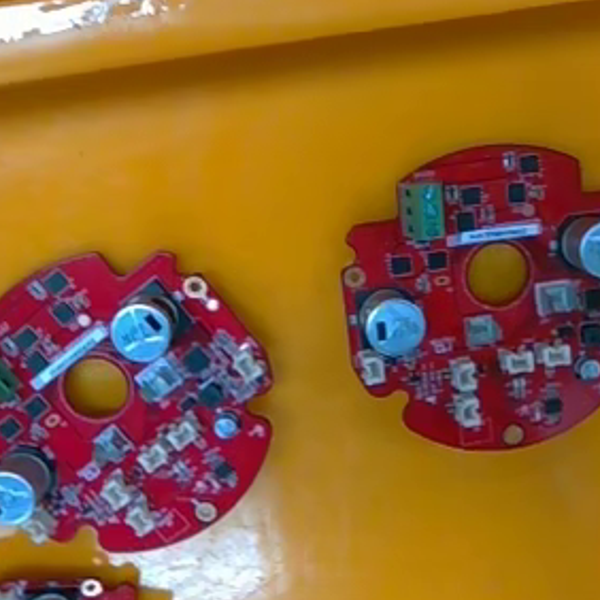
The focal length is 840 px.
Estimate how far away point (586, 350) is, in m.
0.250
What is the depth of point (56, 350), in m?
0.241
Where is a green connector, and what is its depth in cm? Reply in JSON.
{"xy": [422, 211], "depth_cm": 22.6}
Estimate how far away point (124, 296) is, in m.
0.238
